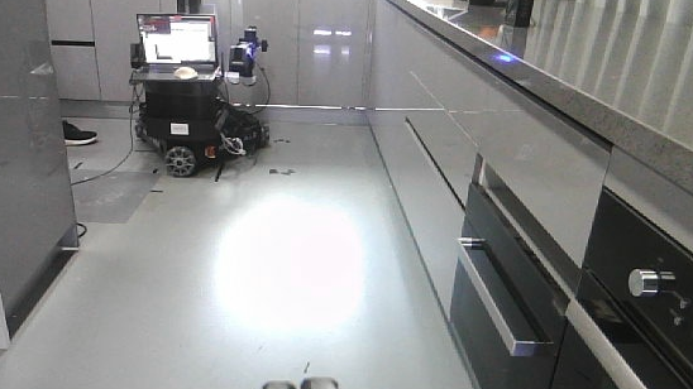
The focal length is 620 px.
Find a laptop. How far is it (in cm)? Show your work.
Location: (177, 39)
Opposite edges: (142, 46), (215, 46)
Span in the image = 215 - 142 = 73 px
Physical span: about 34.3 cm
Depth = focal length * physical span / span in the image = 620 * 34.3 / 73 = 291.3 cm
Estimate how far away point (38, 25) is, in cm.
184.4
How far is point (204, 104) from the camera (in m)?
2.894
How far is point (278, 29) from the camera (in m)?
3.648
